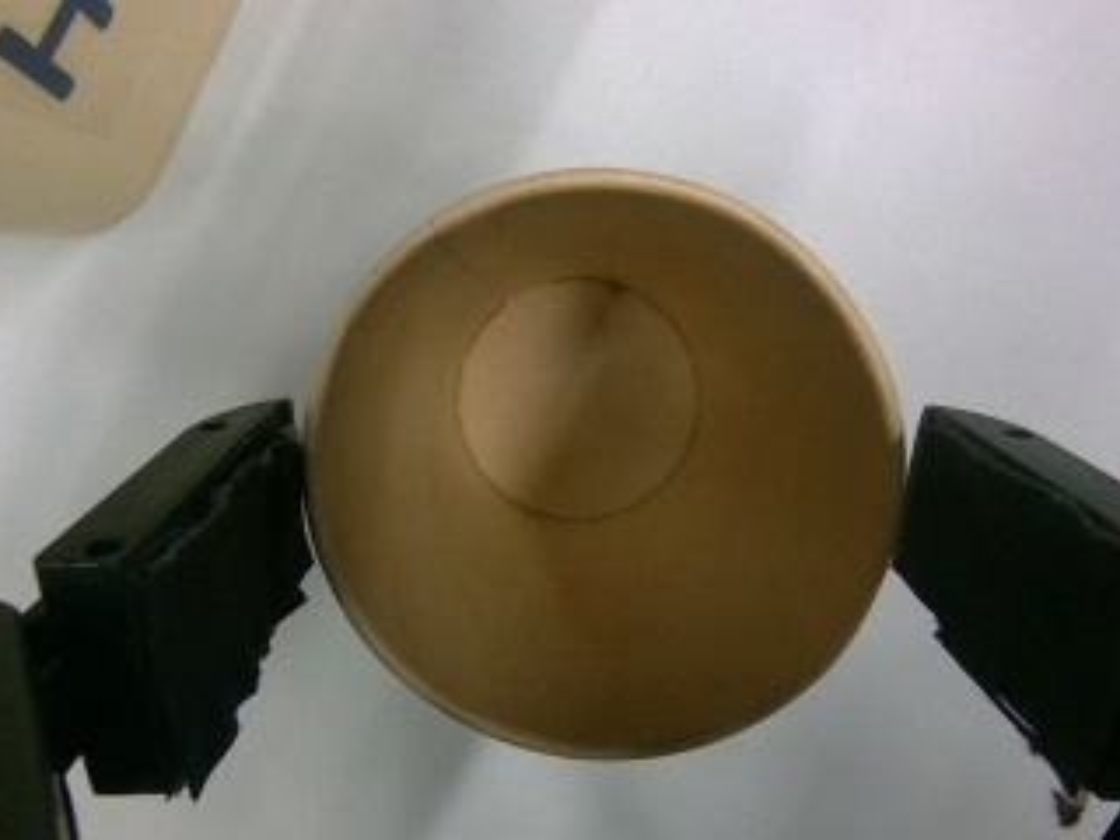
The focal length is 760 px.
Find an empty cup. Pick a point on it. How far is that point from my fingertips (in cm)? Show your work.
Where the fingertips would meet: pixel (597, 470), depth ≈ 11.4 cm
Empty cup: pixel (603, 463), depth ≈ 16.8 cm
Forward = object depth − fingertip depth = 16.8 − 11.4 = 5.4 cm
Right of the fingertips ≈ 0.6 cm
Down from the fingertips ≈ 0.2 cm
Total distance = √(forward² + right² + down²) = √(5.4² + 0.6² + 0.2²) = 5.4 cm
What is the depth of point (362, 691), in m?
0.18
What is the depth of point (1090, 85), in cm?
15.9
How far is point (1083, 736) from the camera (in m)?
0.07
